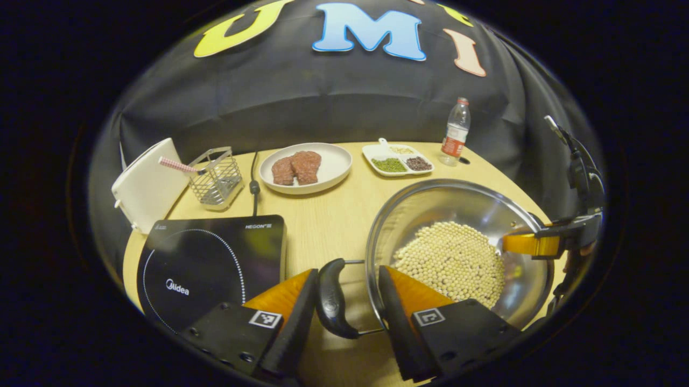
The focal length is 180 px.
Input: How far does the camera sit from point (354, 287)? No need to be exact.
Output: Maybe 192 millimeters.
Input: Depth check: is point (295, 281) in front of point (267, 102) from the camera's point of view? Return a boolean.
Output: true
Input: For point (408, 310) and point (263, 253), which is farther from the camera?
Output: point (263, 253)
